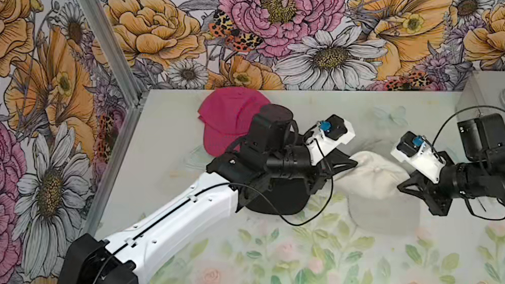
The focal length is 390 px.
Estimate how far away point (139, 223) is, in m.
0.486
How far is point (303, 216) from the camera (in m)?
0.965
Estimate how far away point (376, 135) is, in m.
1.144
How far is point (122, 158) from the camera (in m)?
1.090
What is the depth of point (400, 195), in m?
0.747
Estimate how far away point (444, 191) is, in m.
0.648
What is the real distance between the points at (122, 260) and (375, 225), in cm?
63.6
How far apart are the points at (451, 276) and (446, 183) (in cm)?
34.5
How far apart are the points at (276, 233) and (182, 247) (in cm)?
44.7
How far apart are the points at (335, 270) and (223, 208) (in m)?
0.434
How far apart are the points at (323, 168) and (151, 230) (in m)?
0.296
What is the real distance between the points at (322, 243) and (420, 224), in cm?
24.5
